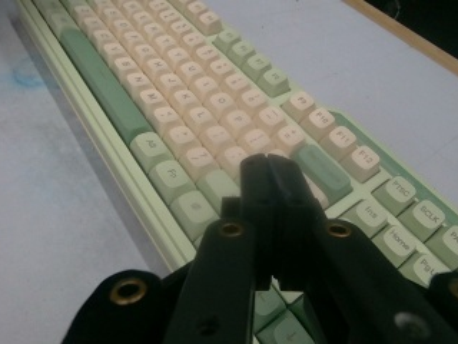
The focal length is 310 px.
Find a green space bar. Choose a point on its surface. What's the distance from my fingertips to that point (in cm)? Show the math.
Where the fingertips would meet: pixel (265, 190), depth ≈ 11.2 cm
Green space bar: pixel (125, 115), depth ≈ 18.4 cm
Forward = object depth − fingertip depth = 18.4 − 11.2 = 7.2 cm
Right of the fingertips ≈ -7.8 cm
Down from the fingertips ≈ -4.0 cm
Straight-line distance = √(forward² + right² + down²) = √(7.2² + (-7.8)² + (-4.0)²) = 11.3 cm
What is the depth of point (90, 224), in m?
0.168
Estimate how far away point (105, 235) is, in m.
0.166
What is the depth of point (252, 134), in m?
0.190
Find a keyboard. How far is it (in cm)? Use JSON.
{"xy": [185, 102], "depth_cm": 19.8}
